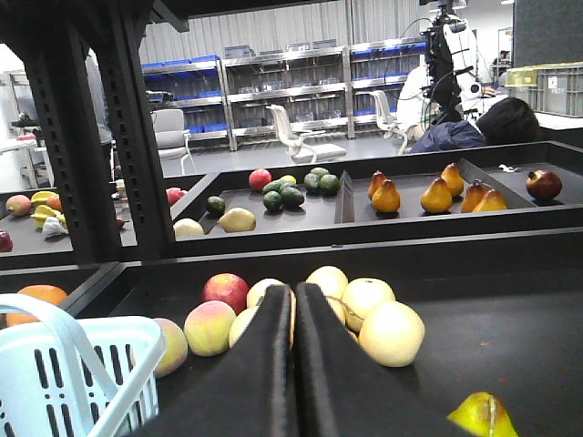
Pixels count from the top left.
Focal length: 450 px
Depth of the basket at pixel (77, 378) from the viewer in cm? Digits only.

30

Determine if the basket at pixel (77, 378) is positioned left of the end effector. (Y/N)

Y

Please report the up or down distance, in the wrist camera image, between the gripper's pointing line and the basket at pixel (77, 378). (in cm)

down by 15

